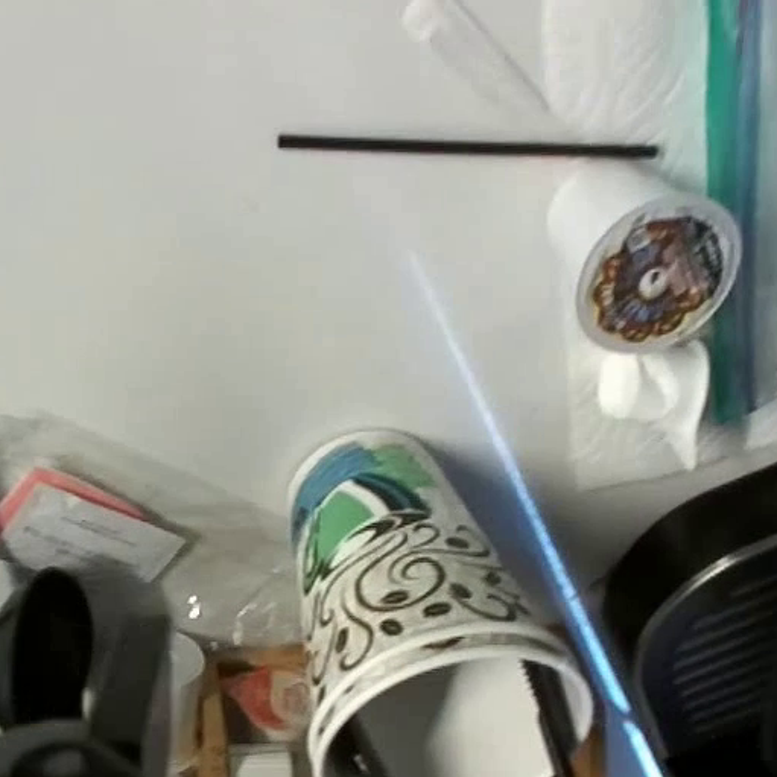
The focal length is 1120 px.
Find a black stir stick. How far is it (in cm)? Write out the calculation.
Pixel: (467, 146)
Edge pixels: (277, 142), (658, 152)
Span in the image = √((658 − 277)² + (152 − 142)²) = 381 px
Physical span ≈ 11.9 cm
Distance = focal length × physical span ÷ span in the image = 1120 × 11.9 ÷ 381 = 35.0 cm
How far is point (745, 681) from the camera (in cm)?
48.7
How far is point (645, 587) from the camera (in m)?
0.462
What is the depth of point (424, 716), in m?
0.397
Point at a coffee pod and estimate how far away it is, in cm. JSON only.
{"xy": [651, 274], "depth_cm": 32.9}
